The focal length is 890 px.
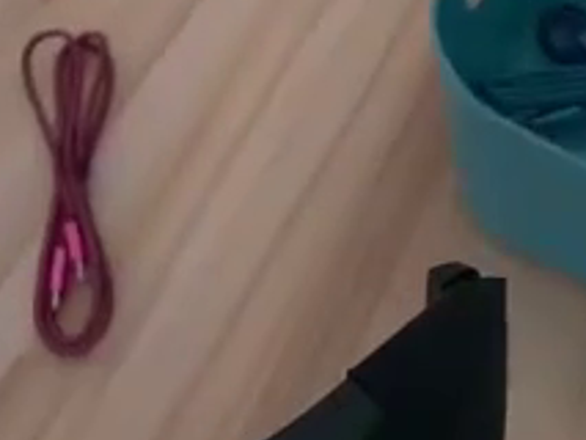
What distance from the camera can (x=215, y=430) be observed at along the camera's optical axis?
362mm

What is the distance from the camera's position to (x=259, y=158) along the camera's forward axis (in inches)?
16.28

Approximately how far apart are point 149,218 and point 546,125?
179 millimetres

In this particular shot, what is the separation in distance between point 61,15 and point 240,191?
0.13 m

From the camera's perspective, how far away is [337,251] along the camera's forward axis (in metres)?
0.39

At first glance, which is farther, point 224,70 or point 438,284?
point 224,70

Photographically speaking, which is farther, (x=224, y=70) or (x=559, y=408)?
(x=224, y=70)

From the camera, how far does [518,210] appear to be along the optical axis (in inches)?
13.07

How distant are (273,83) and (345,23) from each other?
49 millimetres

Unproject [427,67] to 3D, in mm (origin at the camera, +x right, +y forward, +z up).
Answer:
(65, 428, 74)

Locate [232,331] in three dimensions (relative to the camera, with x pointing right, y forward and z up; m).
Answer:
(-0.022, 0.379, -0.044)

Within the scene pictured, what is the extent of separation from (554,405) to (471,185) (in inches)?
3.80

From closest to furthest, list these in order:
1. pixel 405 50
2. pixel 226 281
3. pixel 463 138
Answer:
pixel 463 138, pixel 226 281, pixel 405 50

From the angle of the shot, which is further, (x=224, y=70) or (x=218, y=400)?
(x=224, y=70)

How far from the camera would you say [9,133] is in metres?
0.43

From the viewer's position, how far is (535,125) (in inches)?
15.83

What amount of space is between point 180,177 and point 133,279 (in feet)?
0.16

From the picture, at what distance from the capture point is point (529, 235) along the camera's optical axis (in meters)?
0.35

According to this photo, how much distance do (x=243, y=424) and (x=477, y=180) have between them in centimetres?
13.0

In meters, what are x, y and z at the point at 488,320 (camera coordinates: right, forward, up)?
(0.020, 0.089, -0.010)

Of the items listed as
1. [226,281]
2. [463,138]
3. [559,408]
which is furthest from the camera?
[226,281]

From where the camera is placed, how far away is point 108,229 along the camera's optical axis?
0.40 m

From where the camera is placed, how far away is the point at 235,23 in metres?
0.45
